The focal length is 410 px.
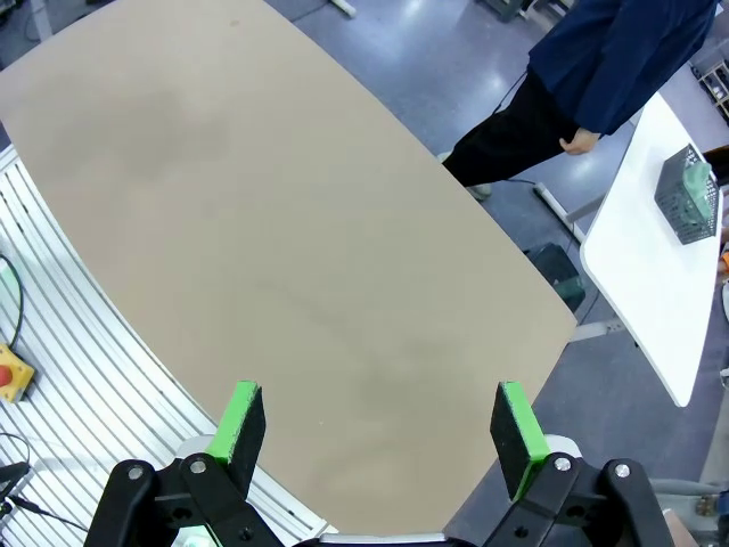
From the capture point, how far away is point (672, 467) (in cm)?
200.2

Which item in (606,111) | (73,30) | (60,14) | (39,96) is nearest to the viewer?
(39,96)

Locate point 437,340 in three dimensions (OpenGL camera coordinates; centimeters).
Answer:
(11.7, -9.4, -66.4)

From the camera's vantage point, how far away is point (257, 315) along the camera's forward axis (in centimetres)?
58.1

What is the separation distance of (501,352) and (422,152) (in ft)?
1.31

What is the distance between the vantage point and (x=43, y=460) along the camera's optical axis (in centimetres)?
51.6

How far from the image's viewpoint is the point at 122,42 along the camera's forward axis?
0.61m

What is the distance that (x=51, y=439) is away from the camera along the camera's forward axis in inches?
20.97

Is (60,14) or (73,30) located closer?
(73,30)

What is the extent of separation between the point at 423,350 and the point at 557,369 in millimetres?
1482

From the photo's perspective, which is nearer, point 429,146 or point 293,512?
point 293,512

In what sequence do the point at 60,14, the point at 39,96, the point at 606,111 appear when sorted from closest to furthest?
the point at 39,96 → the point at 606,111 → the point at 60,14

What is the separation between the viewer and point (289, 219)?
0.64m

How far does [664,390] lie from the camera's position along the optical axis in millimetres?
2106

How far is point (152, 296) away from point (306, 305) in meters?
0.23

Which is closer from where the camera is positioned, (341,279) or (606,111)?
(341,279)

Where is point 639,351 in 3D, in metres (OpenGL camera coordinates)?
(1.645, -0.414, -2.088)

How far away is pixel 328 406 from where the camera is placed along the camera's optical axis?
1.901 feet

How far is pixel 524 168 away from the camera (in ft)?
4.17

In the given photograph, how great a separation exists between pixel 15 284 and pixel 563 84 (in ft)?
4.42

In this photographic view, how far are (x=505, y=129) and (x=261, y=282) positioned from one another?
950mm

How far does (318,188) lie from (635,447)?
2.34 m

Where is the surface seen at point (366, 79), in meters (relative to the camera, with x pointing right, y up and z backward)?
(-0.001, 1.036, -1.934)
